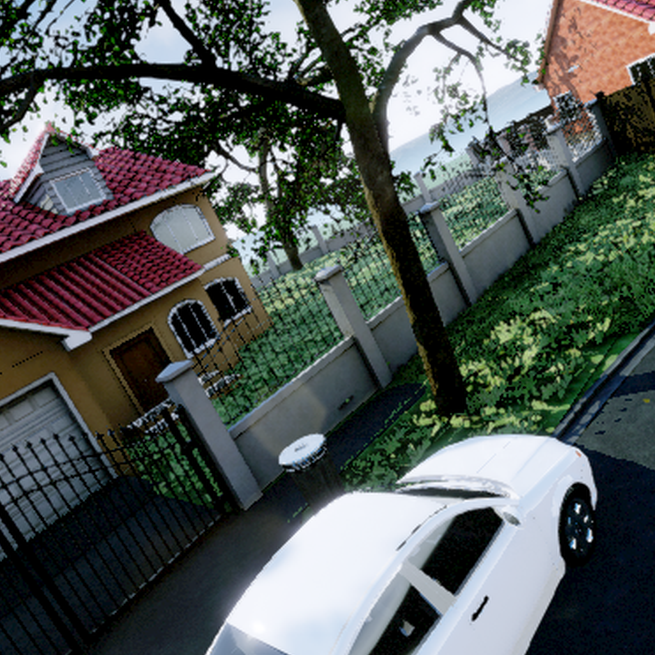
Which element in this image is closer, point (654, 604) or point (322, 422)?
point (654, 604)

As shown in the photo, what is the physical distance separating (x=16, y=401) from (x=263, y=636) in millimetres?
8990

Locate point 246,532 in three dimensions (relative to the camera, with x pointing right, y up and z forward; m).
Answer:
(-1.18, -2.94, 8.09)

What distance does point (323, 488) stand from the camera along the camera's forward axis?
718 centimetres

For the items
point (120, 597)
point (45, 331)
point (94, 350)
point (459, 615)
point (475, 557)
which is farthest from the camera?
point (94, 350)

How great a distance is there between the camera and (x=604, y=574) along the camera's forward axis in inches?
190

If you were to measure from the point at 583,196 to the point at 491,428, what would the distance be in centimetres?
1309

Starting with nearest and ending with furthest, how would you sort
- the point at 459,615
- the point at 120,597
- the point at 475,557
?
the point at 459,615, the point at 475,557, the point at 120,597

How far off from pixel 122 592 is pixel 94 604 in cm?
92

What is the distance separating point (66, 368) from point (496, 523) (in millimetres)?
9604

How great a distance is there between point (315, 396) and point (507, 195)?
8.85 metres

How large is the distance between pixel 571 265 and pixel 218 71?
851 centimetres

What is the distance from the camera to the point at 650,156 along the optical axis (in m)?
18.0

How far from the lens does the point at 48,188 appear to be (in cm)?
1748

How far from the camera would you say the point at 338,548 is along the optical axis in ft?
14.0

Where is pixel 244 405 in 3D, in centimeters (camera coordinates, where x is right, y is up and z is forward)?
(-198, -183, 1326)

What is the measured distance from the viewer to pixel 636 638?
4.19 metres

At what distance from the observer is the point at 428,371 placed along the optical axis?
28.3 ft

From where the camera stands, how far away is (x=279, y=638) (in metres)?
3.79

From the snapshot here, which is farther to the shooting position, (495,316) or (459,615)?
(495,316)

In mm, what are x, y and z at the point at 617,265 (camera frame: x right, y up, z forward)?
(5516, 1185, 10978)

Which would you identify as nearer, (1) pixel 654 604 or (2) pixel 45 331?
(1) pixel 654 604

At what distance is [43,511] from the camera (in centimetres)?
1086
